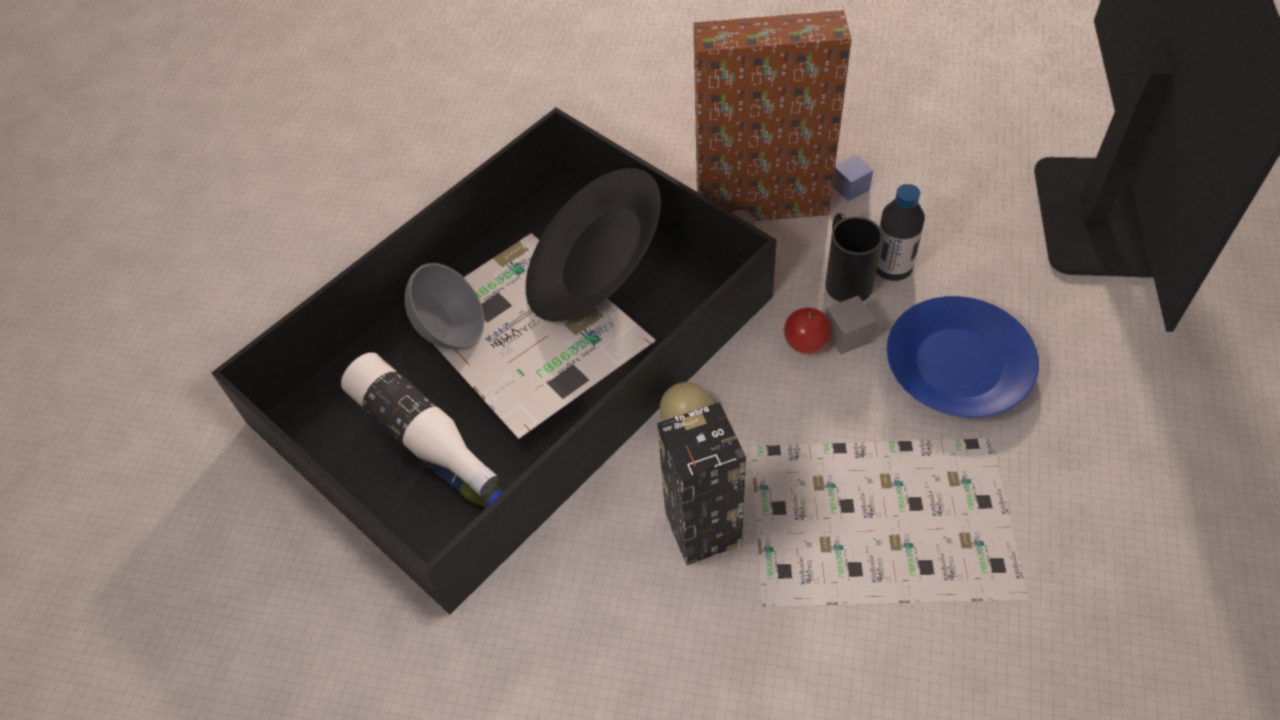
[request] For this image, determine the depth of the plate located at (592,245). Give it in m.
[reply] ~1.41 m
[request] In the actual world, the mug located at (851,266) is how far from the plate located at (592,245)? Give it in m.
[reply] ~0.34 m
[request] nearer the camera? the box located at (770,111) or the spot at pixel (630,141)
[reply] the box located at (770,111)
[request] From this vantage point, how far off is the spot at pixel (457,364)? Give it in m.
[reply] ~1.36 m
[request] Estimate how far the spot at pixel (42,665) lies from the box located at (770,111) in the physical scene. Give it in m.
[reply] ~1.10 m
[request] Give me the depth of the mug located at (851,266). Give it in m.
[reply] ~1.37 m
[request] Find which of the spot at pixel (953,512) and the spot at pixel (692,251) lies farther from the camera.
[reply] the spot at pixel (692,251)
[request] What's the depth of the bowl located at (444,307) in this frame? Give it in m.
[reply] ~1.40 m
